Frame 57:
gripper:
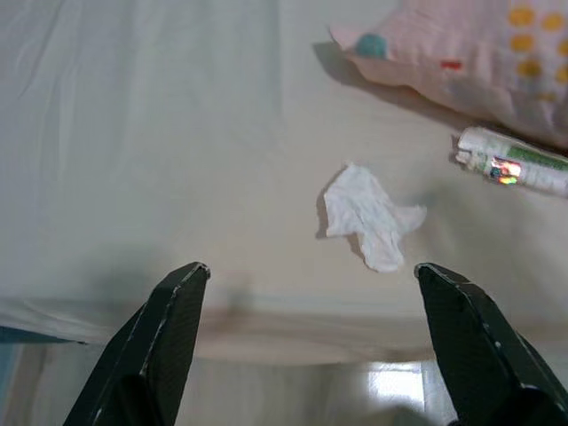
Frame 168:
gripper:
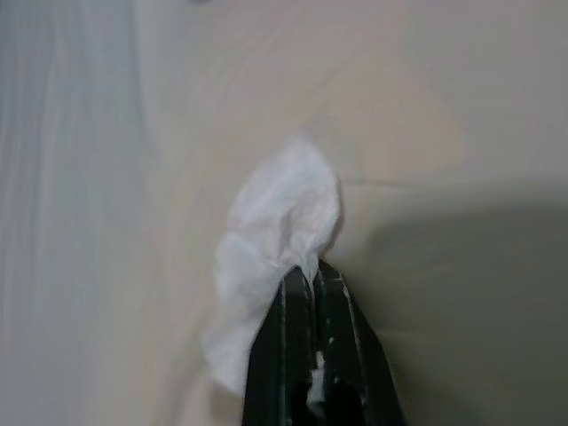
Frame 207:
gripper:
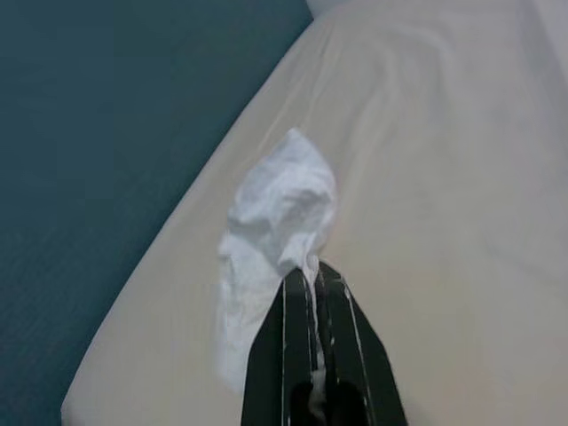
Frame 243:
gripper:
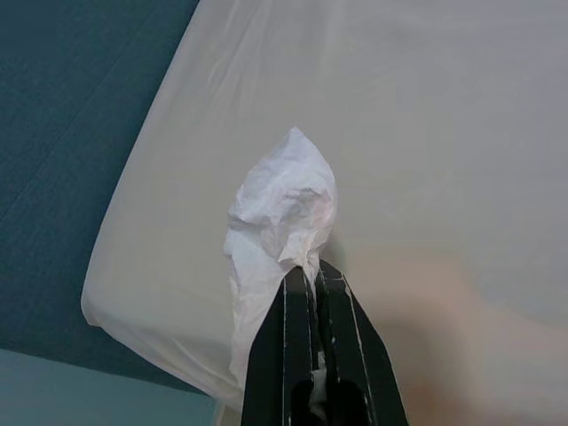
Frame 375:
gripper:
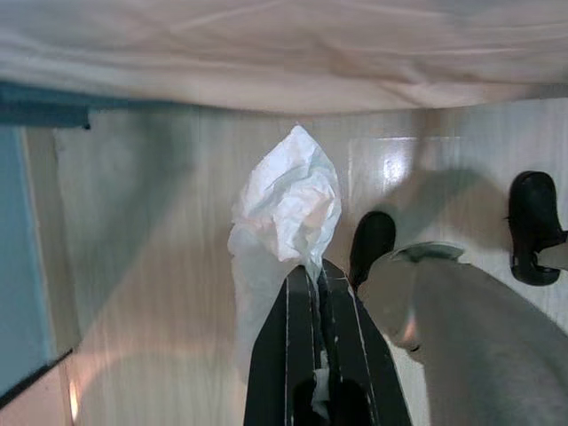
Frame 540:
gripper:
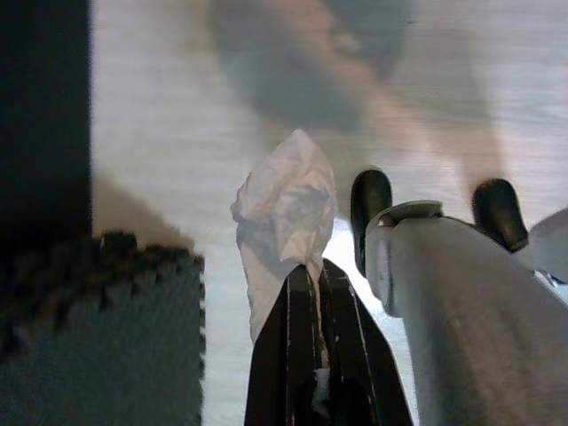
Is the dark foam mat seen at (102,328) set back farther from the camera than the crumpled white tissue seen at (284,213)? Yes
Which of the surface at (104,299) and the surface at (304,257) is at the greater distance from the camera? surface at (104,299)
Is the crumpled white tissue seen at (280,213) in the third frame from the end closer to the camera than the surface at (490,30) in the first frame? Yes
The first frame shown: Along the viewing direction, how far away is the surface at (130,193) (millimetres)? 344
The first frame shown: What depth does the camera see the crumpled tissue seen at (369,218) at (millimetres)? 328
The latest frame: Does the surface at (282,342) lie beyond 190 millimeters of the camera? No
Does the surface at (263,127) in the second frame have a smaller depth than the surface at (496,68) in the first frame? Yes
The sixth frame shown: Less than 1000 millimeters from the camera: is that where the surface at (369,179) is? Yes
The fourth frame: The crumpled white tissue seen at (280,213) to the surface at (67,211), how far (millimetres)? 264
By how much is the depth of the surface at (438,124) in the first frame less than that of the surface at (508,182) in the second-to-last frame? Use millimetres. 255
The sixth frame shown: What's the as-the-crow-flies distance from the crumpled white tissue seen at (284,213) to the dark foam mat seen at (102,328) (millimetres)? 396
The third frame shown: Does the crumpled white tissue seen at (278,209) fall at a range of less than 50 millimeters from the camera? No
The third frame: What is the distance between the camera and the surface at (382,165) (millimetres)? 339
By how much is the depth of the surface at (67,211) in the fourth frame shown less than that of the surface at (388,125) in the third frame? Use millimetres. 78
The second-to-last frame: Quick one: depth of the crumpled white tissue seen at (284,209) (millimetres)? 109
